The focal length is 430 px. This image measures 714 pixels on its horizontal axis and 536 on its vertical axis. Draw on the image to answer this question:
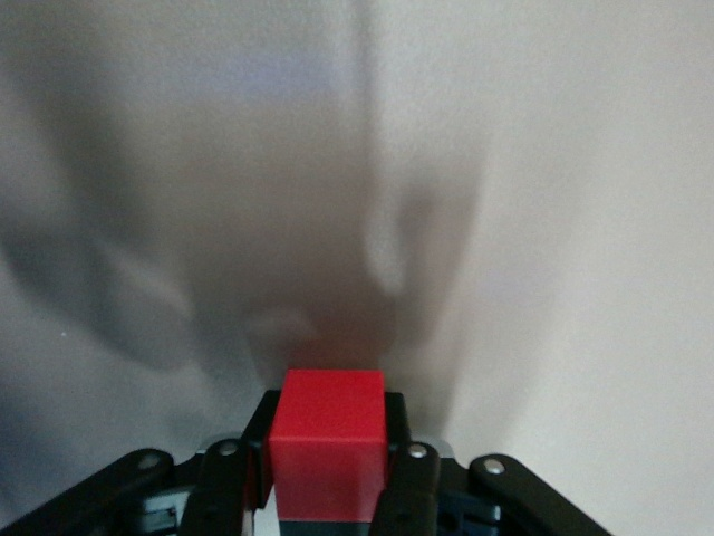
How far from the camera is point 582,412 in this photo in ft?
0.62

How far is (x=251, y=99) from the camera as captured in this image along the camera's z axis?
0.375ft

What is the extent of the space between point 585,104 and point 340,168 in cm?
7.3

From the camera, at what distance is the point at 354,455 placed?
12.7 centimetres

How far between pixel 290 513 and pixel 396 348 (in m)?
0.06

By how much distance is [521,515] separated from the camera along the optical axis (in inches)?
3.63

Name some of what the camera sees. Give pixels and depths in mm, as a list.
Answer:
- red cube (326, 441): 127 mm

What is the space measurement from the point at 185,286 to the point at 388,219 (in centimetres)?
6.9

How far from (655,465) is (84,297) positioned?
263 millimetres

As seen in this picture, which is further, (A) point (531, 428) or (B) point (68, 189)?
(A) point (531, 428)

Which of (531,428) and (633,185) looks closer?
(633,185)

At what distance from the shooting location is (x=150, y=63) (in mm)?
107

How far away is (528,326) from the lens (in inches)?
6.39

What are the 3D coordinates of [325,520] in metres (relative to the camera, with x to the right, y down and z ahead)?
(-0.011, 0.079, 0.137)

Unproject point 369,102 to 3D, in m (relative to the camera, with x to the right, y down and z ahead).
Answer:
(0.003, -0.047, 0.118)

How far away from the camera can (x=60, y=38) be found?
0.10 meters

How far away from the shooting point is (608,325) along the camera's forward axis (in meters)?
0.17

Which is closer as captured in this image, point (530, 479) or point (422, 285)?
point (530, 479)
